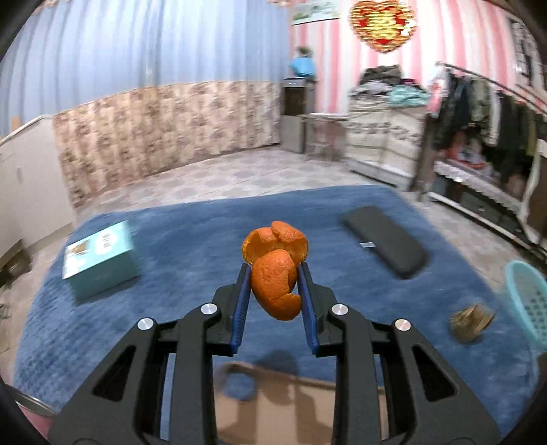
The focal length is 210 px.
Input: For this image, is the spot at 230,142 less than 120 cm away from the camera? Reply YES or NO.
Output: NO
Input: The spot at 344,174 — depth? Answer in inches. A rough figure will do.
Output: 83 in or so.
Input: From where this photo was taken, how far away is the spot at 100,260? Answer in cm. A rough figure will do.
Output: Roughly 18 cm from the viewpoint.
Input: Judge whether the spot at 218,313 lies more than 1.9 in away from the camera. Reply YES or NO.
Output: YES
